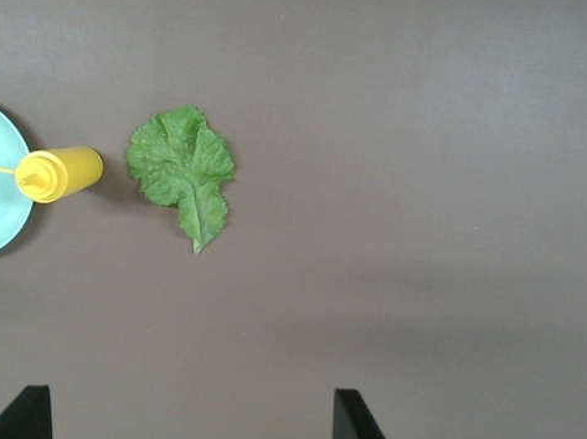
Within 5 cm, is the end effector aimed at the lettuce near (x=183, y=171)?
no
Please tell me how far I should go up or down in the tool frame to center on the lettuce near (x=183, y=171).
up: 7.6 cm
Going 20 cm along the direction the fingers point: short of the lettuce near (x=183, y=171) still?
yes
